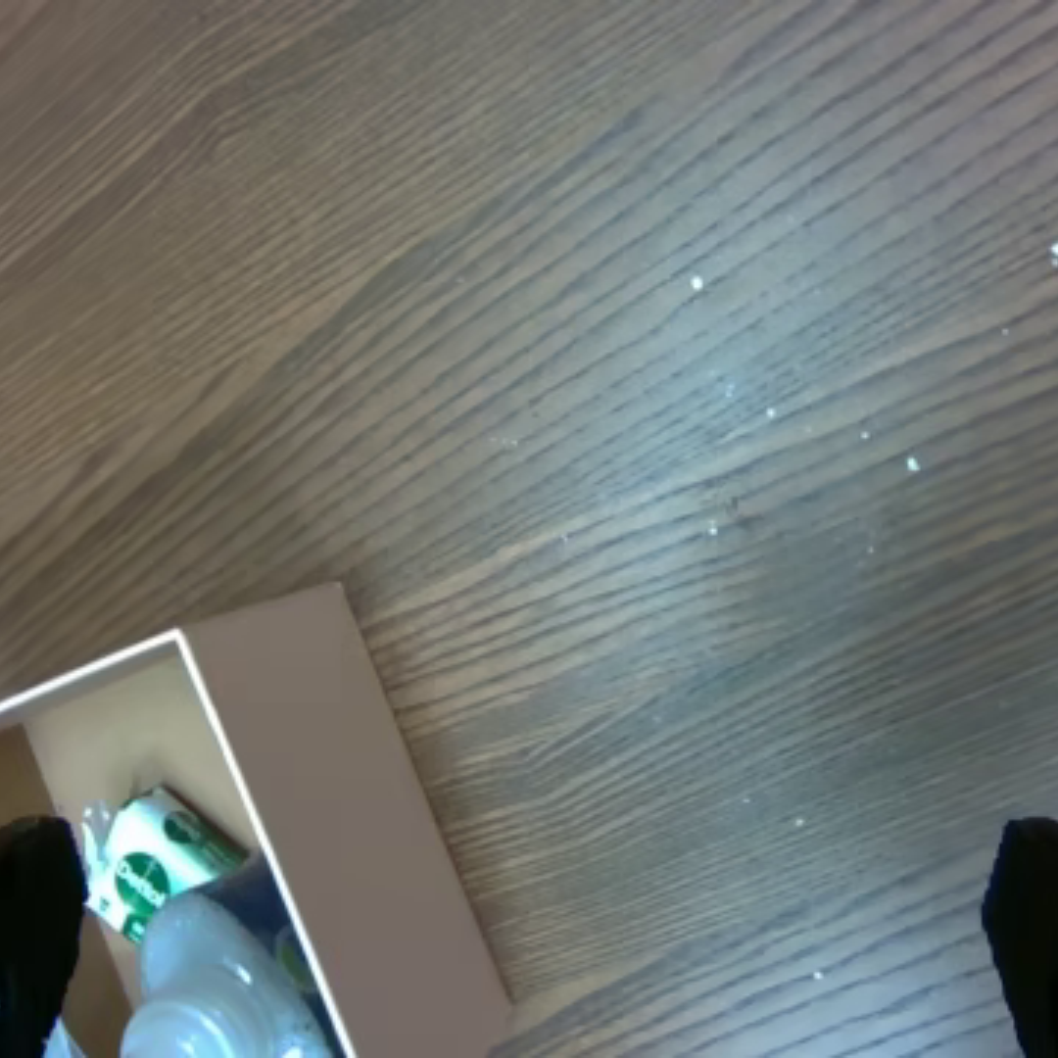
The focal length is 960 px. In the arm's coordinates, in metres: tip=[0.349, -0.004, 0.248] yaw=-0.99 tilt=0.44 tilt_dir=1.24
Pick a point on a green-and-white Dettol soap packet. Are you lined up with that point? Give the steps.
Green-and-white Dettol soap packet: at (160, 850)
Spot straight below the gripper: (722, 562)
Gap right in the image ≈ -0.222 m
Gap up in the image ≈ -0.127 m
Image right, in the arm's axes = (cos(yaw), sin(yaw)) = (cos(-0.99), sin(-0.99)) = (0.549, -0.836)
Image up, in the arm's axes = (-sin(yaw), cos(yaw)) = (0.836, 0.549)
Move = gap right × image right + gap up × image up = -0.222 × (0.549, -0.836) + (-0.127) × (0.836, 0.549) = (-0.228, 0.116) m
Goal = tip + move = (0.349, -0.004) + (-0.228, 0.116) = (0.121, 0.112) m
Length of the move = √((-0.228)² + 0.116²) = 0.256 m
Lined up (within 0.02 m)? 0.256 ≥ 0.02, so no
